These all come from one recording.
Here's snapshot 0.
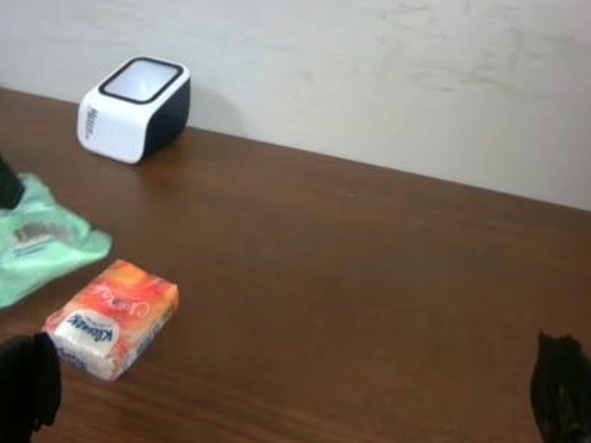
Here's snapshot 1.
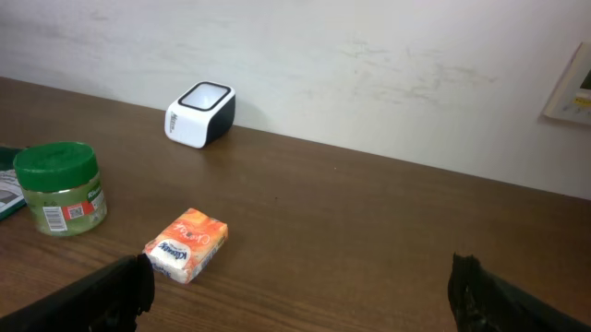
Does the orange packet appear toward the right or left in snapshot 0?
left

